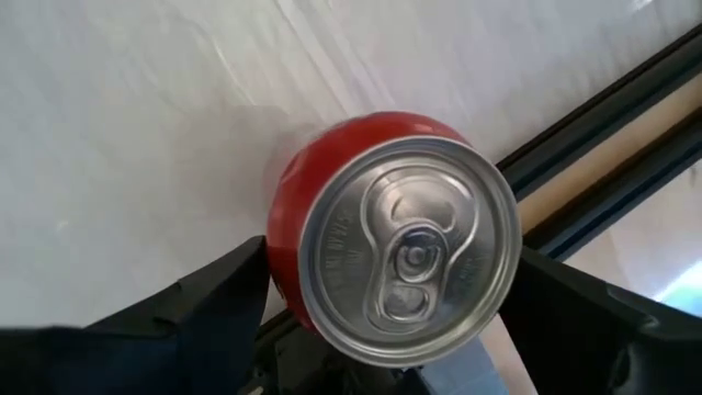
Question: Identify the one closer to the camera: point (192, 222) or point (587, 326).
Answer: point (587, 326)

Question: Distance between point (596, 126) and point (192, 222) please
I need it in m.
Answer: roughly 0.247 meters

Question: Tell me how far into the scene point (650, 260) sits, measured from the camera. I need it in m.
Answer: roughly 0.269 meters

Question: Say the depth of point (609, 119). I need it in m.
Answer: roughly 0.224 meters

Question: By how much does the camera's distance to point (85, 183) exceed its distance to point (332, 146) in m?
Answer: roughly 0.089 meters

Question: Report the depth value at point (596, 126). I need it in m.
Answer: roughly 0.223 meters

